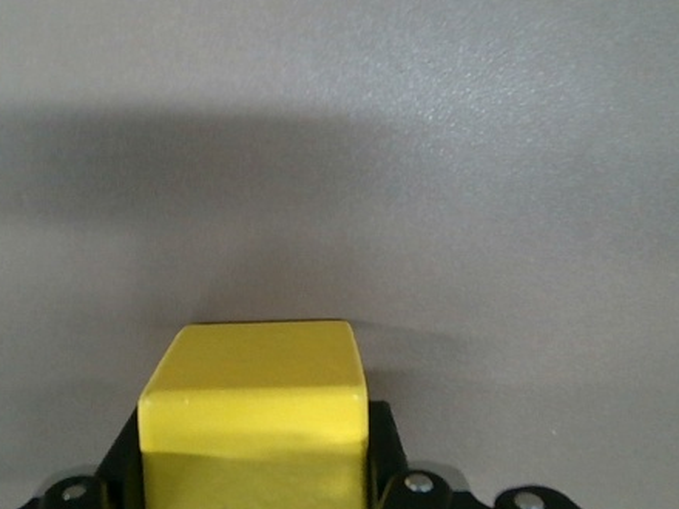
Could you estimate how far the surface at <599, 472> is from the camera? 185 mm
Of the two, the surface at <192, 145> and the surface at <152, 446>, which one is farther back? the surface at <192, 145>
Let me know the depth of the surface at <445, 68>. 158 mm
